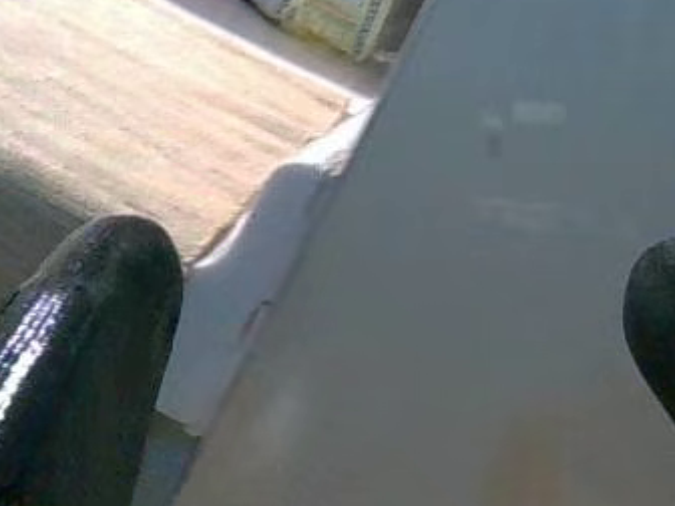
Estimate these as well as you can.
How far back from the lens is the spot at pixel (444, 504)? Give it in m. Around 0.186 m.
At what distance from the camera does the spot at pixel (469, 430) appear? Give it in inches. Somewhere near 7.0 in.
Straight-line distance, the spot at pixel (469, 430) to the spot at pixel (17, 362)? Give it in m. About 0.127 m, straight-line.
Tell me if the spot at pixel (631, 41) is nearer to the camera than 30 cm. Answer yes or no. yes
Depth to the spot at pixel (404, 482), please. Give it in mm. 186 mm or so.
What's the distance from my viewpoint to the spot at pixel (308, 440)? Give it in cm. Approximately 18.8 cm.
